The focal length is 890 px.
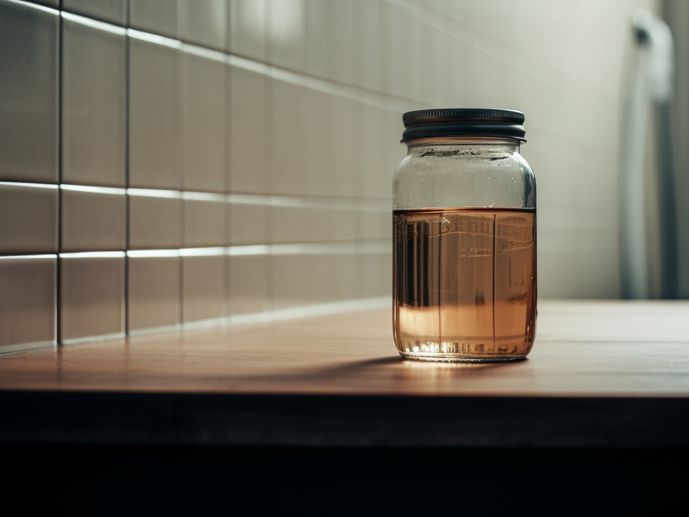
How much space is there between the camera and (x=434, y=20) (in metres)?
1.65

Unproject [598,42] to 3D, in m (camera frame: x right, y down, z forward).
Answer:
(0.74, -0.63, 2.60)

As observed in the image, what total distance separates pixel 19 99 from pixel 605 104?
2.18 meters

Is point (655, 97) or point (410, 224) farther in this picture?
point (655, 97)

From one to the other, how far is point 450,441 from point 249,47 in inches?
28.6

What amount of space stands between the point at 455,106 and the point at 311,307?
2.10 feet

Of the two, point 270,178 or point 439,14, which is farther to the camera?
point 439,14

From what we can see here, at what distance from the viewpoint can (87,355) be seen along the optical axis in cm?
76

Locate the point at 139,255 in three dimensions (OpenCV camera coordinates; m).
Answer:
(-0.22, 0.00, 0.95)

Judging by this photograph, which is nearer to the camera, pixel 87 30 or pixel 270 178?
pixel 87 30

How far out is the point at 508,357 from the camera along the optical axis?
2.27ft

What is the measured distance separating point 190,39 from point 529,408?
66cm

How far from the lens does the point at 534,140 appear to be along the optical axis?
214cm

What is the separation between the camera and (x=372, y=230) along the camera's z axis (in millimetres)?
1467

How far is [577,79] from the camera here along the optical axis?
246cm

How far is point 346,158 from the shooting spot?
1379mm

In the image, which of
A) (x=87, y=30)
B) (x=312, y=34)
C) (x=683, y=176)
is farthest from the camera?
(x=683, y=176)

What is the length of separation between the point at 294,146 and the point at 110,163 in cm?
38

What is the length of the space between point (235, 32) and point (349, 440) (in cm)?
70

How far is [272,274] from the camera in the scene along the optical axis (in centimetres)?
119

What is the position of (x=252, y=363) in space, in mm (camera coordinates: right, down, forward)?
(-72, 82, 701)

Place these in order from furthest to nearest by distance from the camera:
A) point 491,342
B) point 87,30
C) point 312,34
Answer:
1. point 312,34
2. point 87,30
3. point 491,342

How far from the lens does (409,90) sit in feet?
5.13
